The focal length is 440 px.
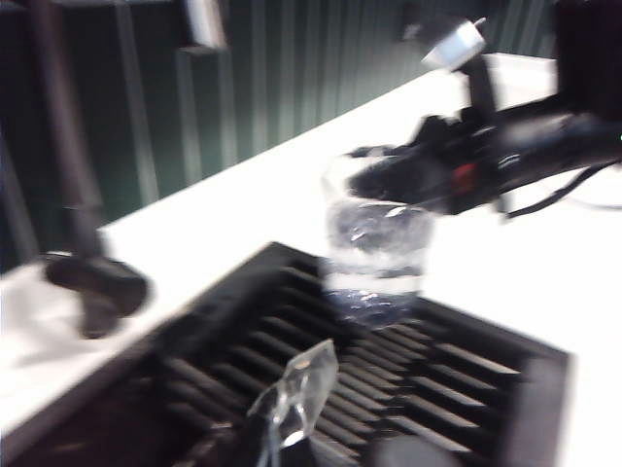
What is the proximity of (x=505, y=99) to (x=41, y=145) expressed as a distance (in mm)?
1262

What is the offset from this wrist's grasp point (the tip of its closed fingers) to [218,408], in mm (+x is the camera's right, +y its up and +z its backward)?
(-88, -129, -332)

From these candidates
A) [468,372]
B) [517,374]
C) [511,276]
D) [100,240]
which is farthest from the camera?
[511,276]

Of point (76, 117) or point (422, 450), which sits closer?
point (76, 117)

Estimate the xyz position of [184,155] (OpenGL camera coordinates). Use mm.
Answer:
(-181, 107, -593)

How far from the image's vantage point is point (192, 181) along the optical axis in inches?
24.50

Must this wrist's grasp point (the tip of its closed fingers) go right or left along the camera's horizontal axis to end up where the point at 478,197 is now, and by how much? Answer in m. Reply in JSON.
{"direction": "right", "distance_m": 0.121}

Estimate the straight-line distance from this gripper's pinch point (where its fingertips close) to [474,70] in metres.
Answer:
0.272

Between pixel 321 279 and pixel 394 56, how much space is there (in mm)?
775

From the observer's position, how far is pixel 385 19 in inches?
39.47

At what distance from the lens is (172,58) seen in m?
0.528

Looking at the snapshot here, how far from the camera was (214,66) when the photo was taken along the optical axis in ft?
1.935

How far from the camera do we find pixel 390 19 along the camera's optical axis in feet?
3.376

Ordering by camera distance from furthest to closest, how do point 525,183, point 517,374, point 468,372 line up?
point 468,372
point 517,374
point 525,183

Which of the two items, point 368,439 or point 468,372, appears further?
point 468,372

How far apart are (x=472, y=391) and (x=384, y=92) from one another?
84.2cm

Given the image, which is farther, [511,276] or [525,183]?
[511,276]

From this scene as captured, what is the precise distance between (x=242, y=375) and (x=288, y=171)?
1.372ft

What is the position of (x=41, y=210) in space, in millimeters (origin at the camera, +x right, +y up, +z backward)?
(-279, 24, -445)

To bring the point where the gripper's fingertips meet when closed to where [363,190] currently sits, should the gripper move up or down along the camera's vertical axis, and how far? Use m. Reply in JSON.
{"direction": "up", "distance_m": 0.071}

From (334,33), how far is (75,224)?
0.625 metres

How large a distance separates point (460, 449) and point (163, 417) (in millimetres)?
303

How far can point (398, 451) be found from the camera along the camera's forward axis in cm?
41.4

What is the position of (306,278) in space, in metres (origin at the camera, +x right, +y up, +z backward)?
(-0.016, -0.057, -0.566)

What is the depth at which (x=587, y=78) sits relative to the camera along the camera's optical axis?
0.287 meters

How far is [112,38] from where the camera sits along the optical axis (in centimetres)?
45.5

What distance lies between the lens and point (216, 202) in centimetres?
66.1
